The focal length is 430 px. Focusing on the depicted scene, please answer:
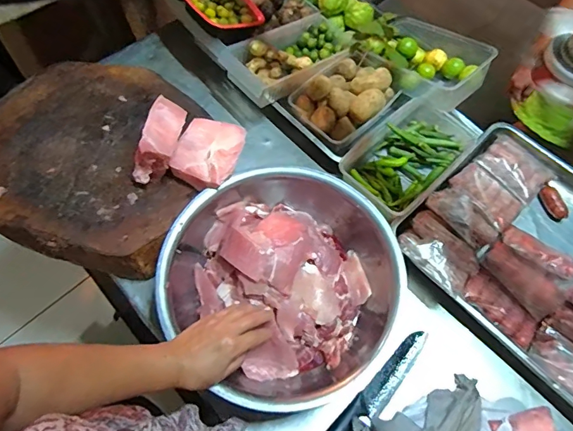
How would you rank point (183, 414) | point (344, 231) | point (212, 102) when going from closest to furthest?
point (183, 414)
point (344, 231)
point (212, 102)

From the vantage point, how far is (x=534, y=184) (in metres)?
0.85

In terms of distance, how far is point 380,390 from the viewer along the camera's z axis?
2.353 ft

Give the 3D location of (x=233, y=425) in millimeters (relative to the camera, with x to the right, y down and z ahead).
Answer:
(-72, 288, 620)

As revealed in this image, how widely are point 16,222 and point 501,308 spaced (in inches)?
31.63

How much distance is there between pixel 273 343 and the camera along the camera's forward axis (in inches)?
26.85

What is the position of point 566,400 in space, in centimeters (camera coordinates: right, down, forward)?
(42.7, 28.1, 68.0)

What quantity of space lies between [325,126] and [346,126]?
4.7 centimetres

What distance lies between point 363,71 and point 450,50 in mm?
275

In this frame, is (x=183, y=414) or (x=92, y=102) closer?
(x=183, y=414)

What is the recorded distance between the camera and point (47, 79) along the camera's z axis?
2.659 feet

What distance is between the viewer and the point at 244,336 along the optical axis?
0.60m

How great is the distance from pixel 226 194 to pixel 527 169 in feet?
1.94

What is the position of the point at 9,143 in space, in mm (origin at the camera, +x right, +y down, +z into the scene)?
(-483, -126, 754)

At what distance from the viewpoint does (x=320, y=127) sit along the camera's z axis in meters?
0.86

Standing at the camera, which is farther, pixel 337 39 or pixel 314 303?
pixel 337 39

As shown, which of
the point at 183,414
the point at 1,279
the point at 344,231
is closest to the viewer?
the point at 183,414

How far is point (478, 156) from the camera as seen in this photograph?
0.88 metres

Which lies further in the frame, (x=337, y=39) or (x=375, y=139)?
(x=337, y=39)

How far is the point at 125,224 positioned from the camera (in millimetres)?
717

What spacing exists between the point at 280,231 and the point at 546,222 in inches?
21.13

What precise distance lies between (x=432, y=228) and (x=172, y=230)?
44.0 centimetres

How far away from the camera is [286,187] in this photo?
812 millimetres
